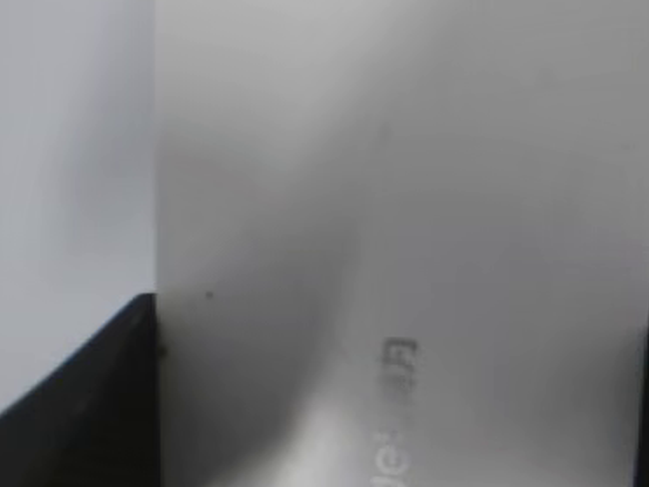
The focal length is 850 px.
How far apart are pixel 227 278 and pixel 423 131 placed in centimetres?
3.1

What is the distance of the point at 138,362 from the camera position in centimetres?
10.2

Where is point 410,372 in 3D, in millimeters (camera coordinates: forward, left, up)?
(110, -11, -16)

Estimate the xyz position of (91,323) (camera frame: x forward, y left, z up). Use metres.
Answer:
(0.165, 0.043, -0.014)

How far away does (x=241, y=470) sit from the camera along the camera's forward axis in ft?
0.384

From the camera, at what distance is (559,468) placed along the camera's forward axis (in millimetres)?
110

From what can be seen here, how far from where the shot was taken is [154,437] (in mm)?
109

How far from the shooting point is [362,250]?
0.108 metres

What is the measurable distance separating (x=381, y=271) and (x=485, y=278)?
0.043 ft

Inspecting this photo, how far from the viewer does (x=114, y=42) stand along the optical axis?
14.9 centimetres

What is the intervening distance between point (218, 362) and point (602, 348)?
4.9 centimetres

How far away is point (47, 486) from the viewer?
0.079 meters

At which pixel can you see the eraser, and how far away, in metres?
(409, 95), 0.104 metres

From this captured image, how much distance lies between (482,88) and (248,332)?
4.3 cm

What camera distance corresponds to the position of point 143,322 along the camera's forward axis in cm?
10.9
